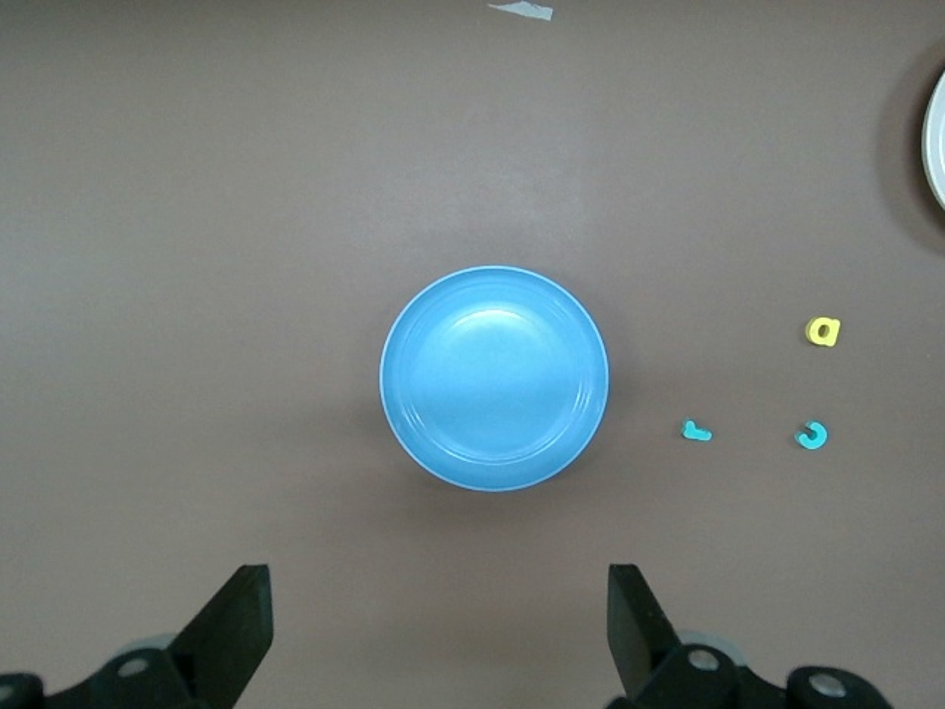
How broad is the blue plate @ (493, 361) (inches)? A rough figure will do. Reply in plain English.
8in, roughly.
Estimate depth: the blue plate @ (493, 361). I need it in inches. A rough figure will do. Reply in plain English.
The camera is 20in from the blue plate @ (493, 361).
